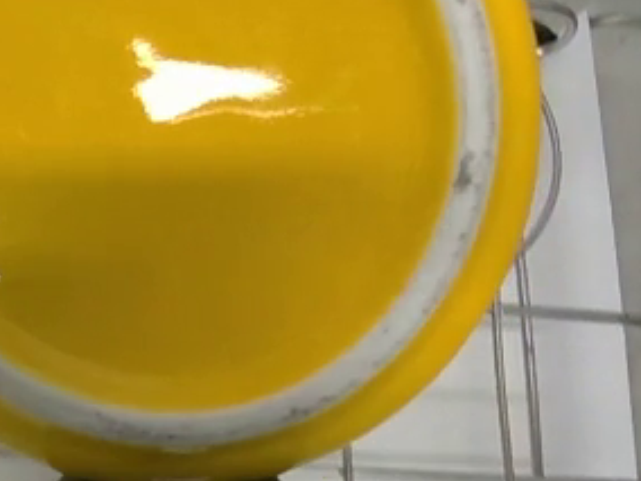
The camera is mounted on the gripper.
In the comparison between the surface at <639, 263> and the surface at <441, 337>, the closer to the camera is the surface at <441, 337>.
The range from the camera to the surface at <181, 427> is 92 millimeters.
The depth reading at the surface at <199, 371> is 94 millimeters.
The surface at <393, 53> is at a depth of 98 millimeters.
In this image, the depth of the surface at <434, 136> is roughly 97 millimeters.
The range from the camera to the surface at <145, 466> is 94 millimeters.
